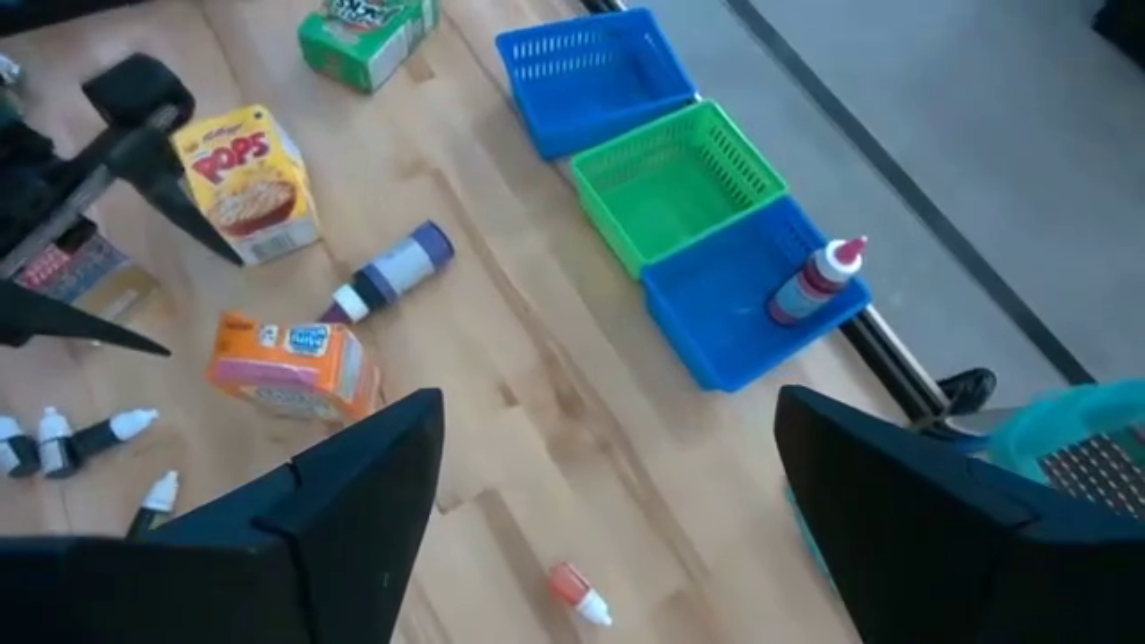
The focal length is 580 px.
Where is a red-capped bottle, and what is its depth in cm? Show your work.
Pixel: (832, 265)
Opposite edges: (805, 264), (836, 295)
Apparent span = √((836 − 805)² + (295 − 264)²) = 44 px
Physical span ≈ 3.1 cm
Depth = focal length × physical span / apparent span = 580 × 3.1 / 44 = 40.9 cm
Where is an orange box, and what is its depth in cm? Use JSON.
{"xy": [299, 369], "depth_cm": 31.0}
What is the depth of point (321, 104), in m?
0.530
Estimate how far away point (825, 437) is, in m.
0.090
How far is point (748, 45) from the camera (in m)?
1.819
